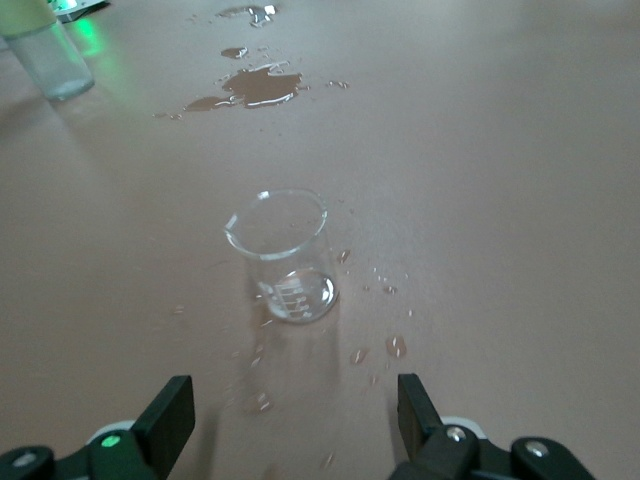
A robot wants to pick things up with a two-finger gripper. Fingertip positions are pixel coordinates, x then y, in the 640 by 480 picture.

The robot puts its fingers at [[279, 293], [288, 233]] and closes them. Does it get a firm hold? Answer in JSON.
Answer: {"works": true}

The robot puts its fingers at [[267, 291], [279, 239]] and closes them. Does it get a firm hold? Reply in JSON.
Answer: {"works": true}

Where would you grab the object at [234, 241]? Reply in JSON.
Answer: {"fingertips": [[272, 281], [275, 247]]}

